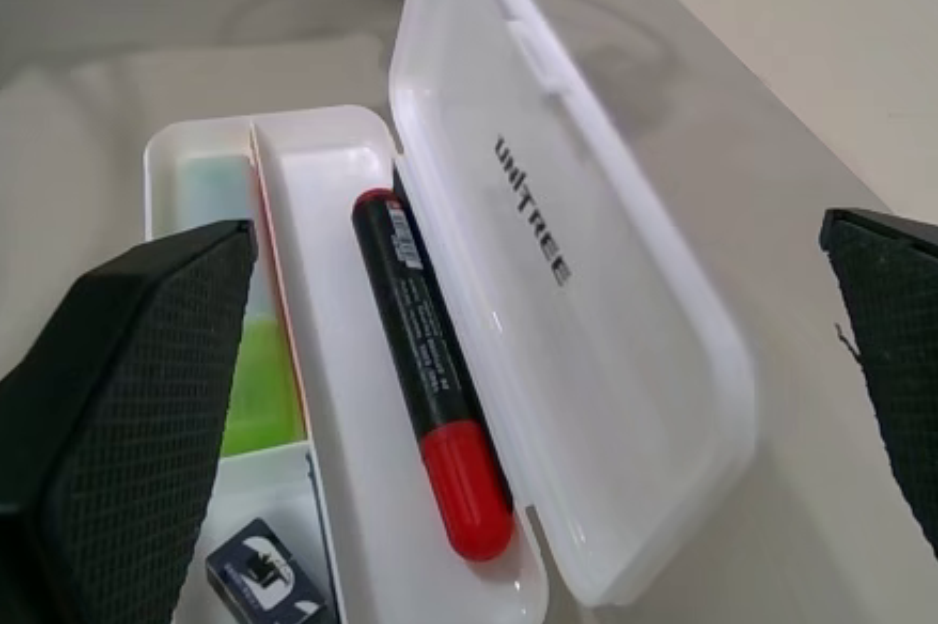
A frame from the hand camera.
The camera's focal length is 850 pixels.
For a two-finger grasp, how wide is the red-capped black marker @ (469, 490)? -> 0.7in
